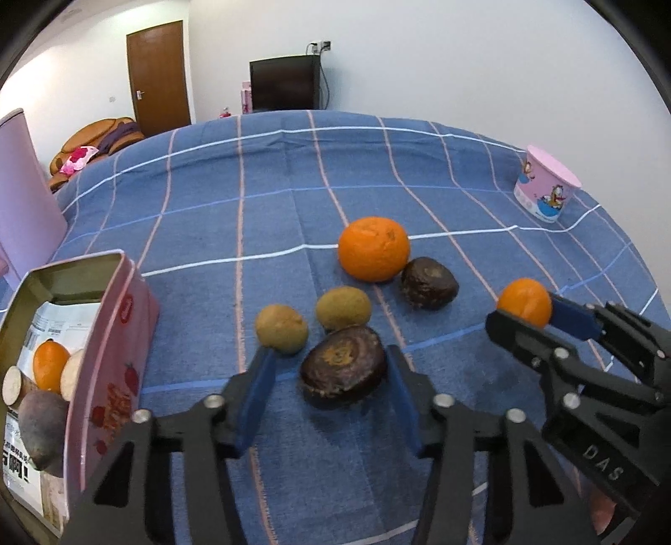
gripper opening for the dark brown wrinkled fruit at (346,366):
39 mm.
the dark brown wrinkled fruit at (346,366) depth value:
106 mm.
